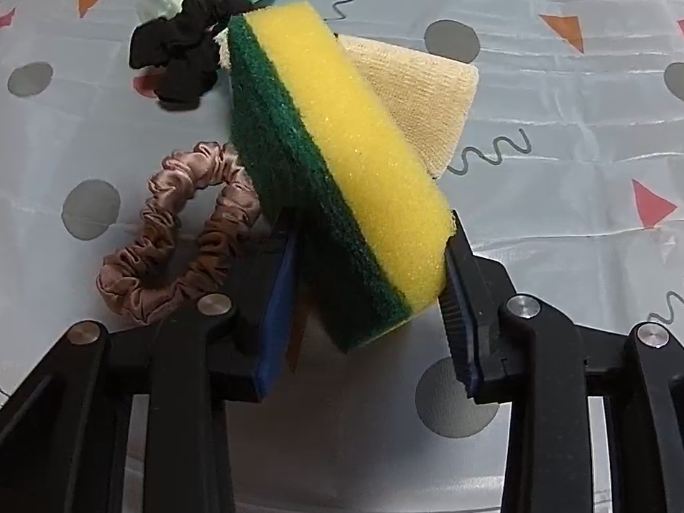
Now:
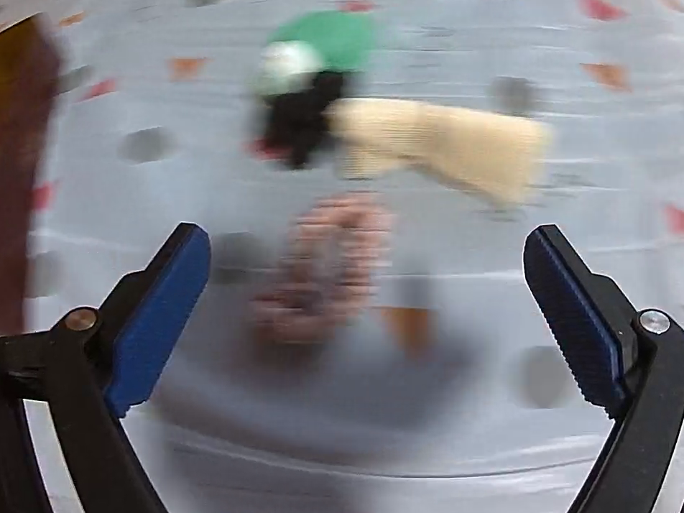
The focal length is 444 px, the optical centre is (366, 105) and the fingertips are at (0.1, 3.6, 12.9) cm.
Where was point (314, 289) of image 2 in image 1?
[168, 255]
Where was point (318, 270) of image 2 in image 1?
[178, 231]
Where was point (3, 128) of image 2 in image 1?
out of view
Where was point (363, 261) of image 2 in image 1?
[229, 223]
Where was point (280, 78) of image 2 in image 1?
[160, 1]
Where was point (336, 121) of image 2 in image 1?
[222, 49]
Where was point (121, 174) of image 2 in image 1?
[0, 110]
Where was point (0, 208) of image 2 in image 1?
out of view
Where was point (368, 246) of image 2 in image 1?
[238, 204]
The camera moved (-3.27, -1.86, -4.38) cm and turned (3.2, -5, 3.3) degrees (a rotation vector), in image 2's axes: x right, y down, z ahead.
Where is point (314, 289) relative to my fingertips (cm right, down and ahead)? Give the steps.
Match in image 1: (168, 255)
Lens distortion: too large to triangulate
Depth by eye ≈ 18.9 cm
Right of the camera ≈ -2.4 cm
Down from the camera ≈ 8.4 cm
Offset = (right, down, depth) - fingertips = (-2.4, 8.4, 18.9) - (0.1, 3.6, 12.9) = (-2.5, 4.8, 6.0) cm
Between the fingers? no
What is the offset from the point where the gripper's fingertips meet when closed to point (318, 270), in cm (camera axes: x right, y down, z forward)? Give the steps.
Match in image 1: (178, 231)
Lens distortion: too large to triangulate
Depth by eye ≈ 19.6 cm
Right of the camera ≈ -2.2 cm
Down from the camera ≈ 7.7 cm
Offset = (right, down, depth) - fingertips = (-2.2, 7.7, 19.6) - (0.1, 3.6, 12.9) = (-2.3, 4.1, 6.7) cm
Between the fingers? no
